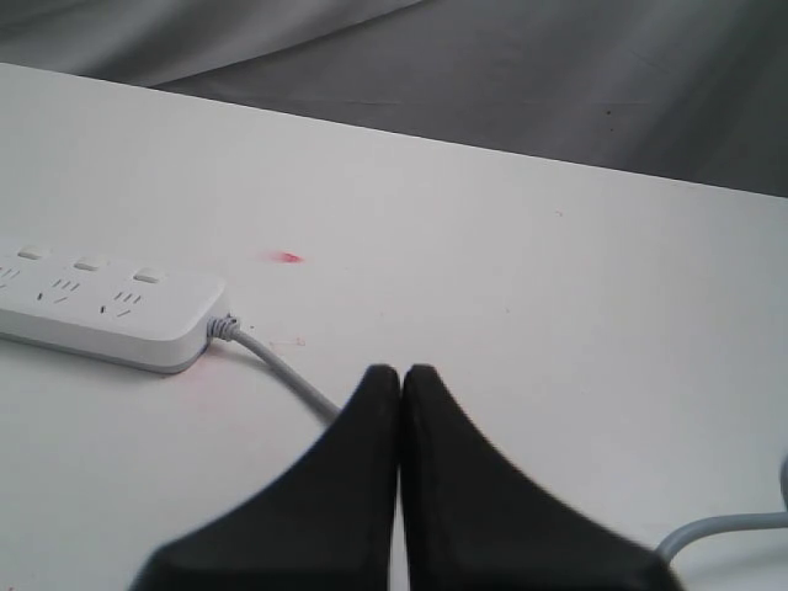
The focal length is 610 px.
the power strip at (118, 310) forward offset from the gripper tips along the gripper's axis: 0.23 m
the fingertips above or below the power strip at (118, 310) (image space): below
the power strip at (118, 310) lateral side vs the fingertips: left
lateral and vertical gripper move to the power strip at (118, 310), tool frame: left: 0.16 m and down: 0.08 m
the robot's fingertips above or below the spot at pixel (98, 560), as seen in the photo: above
